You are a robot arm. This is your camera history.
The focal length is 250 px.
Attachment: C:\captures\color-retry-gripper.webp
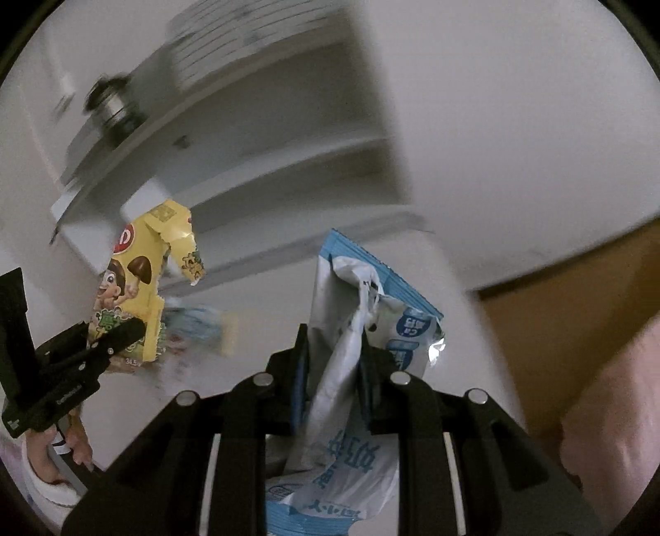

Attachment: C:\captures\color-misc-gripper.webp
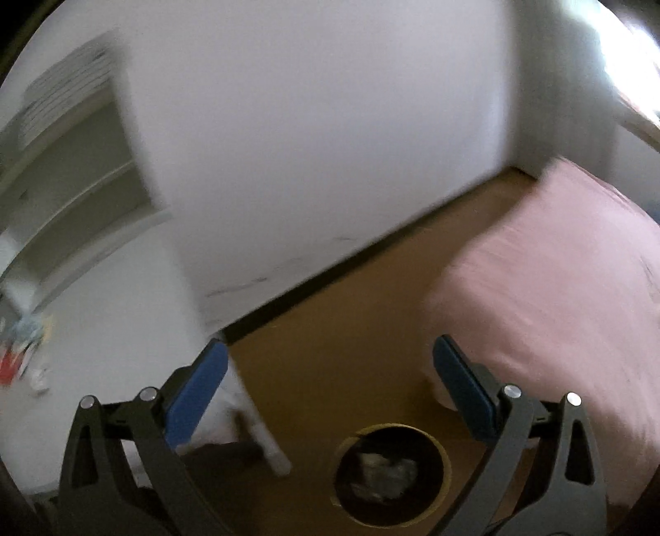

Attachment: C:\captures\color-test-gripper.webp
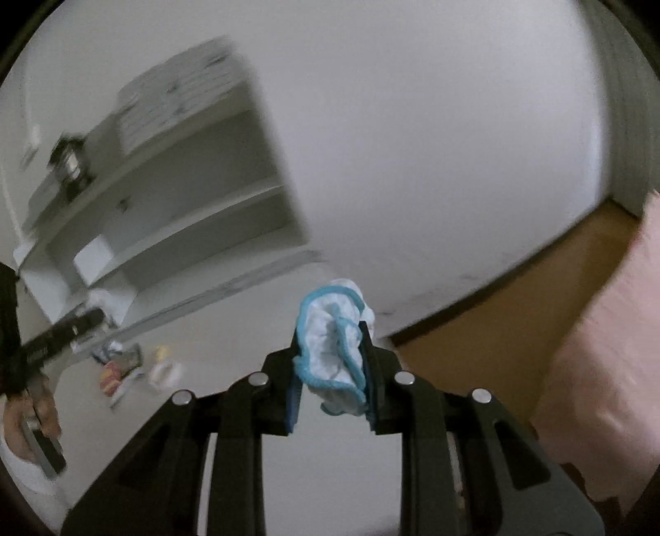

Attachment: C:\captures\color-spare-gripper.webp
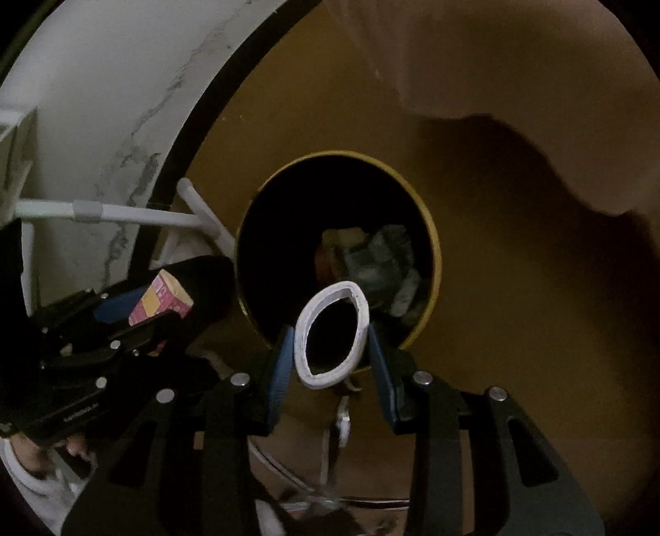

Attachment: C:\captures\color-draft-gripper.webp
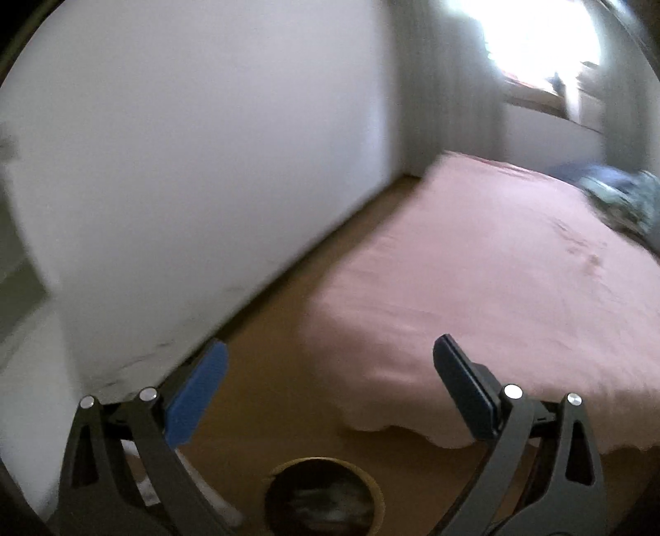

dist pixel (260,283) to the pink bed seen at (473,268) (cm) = 92.5
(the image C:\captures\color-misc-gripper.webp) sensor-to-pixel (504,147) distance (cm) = 163.0
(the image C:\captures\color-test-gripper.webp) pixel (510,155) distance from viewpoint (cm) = 72.6
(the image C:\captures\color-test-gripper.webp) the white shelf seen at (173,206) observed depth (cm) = 49.3
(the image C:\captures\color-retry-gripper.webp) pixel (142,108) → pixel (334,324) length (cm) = 57.5
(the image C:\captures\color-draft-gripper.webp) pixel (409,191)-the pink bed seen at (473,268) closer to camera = pink bed seen at (473,268)
